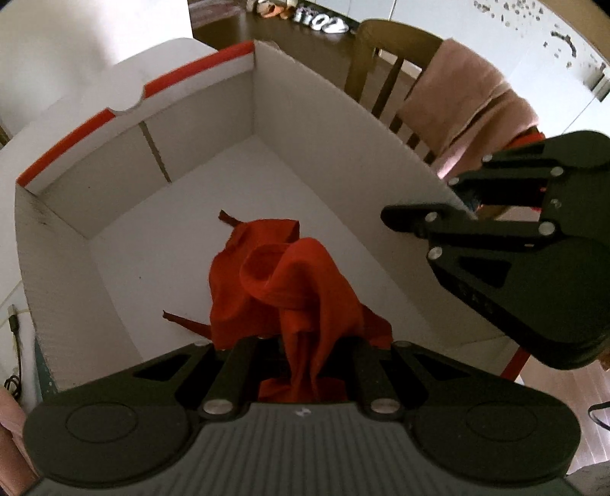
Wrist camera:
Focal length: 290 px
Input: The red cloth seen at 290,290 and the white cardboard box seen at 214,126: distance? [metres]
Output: roughly 0.202 metres
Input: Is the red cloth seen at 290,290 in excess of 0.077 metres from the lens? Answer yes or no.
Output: yes
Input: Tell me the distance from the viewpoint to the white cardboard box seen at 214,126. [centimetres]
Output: The white cardboard box seen at 214,126 sits about 23.8 centimetres away.
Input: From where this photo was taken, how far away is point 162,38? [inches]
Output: Around 32.0 inches.
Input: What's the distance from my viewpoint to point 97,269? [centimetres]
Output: Around 21.3 centimetres.
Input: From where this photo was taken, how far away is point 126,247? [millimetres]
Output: Point 126,247 sits about 222 millimetres away.
